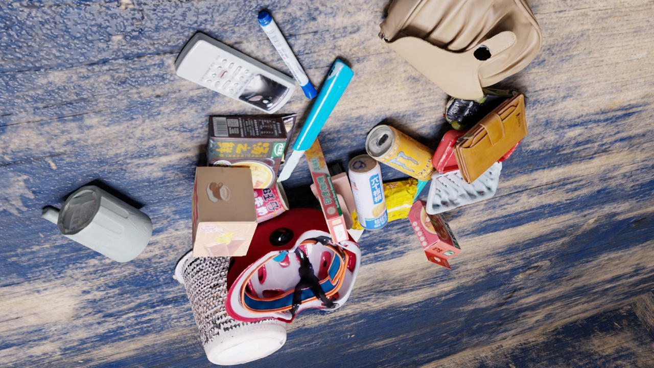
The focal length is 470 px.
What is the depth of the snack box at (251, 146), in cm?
68.1
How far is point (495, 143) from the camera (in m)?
0.723
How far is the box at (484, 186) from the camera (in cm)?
83.0
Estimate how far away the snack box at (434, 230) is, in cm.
100.2
